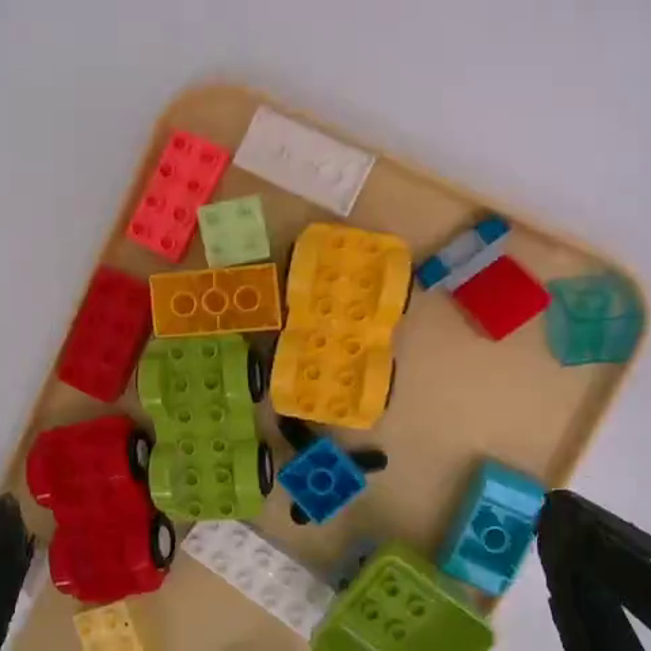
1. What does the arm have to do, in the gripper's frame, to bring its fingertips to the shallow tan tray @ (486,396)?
10.5 cm right, 7.8 cm down, 16.0 cm forward
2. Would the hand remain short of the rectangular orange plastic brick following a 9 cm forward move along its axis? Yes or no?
yes
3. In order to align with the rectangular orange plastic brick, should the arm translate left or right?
left
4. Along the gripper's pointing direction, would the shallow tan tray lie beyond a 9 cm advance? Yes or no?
yes
